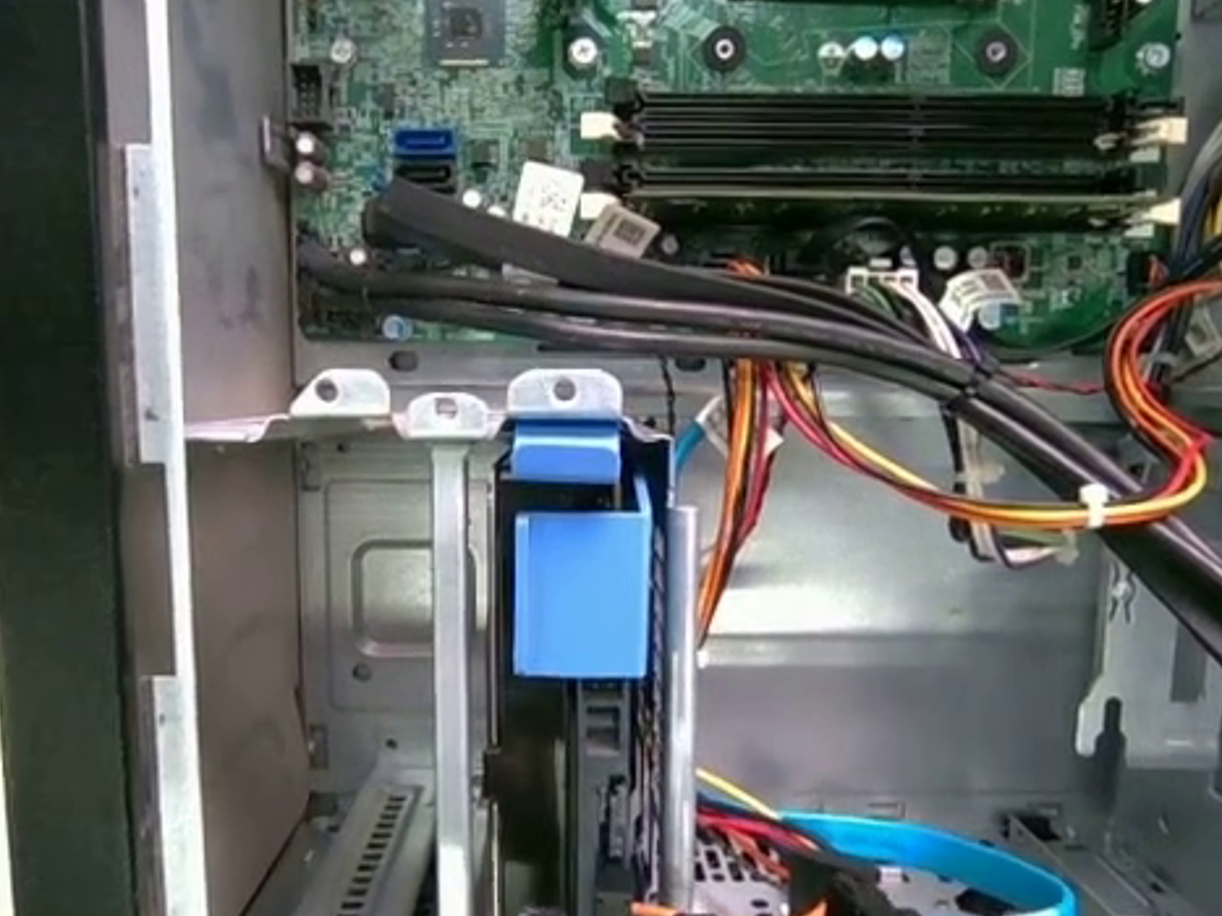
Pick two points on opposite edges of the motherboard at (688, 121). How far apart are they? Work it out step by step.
Real size ≈ 23.5 cm
Opposite edges: (289, 121), (1178, 121)
Apparent size = 1178 − 289 = 889 px
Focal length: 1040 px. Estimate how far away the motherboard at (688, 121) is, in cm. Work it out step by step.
Distance = focal length × real size ÷ apparent size = 1040 × 23.5 ÷ 889 = 27.5 cm
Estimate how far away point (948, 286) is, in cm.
28.2
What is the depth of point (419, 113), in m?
0.287
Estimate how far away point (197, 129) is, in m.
0.227
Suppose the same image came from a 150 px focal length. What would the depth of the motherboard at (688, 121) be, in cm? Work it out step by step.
Distance = focal length × real size ÷ apparent size = 150 × 23.5 ÷ 889 = 4.0 cm
